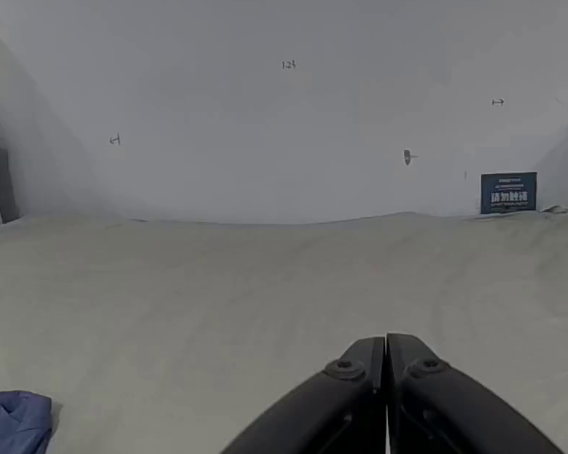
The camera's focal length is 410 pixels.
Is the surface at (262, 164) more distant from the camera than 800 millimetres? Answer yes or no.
yes
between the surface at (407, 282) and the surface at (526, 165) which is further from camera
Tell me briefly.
Farther: the surface at (526, 165)
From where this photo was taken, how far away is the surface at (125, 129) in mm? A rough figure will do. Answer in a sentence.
The camera is 1359 millimetres from the surface at (125, 129).
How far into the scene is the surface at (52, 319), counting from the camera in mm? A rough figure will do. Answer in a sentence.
It's about 762 millimetres away.
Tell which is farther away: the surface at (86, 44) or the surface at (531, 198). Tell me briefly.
Looks like the surface at (86, 44).
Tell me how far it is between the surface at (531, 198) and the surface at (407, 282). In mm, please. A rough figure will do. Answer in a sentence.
I'd say 623 millimetres.
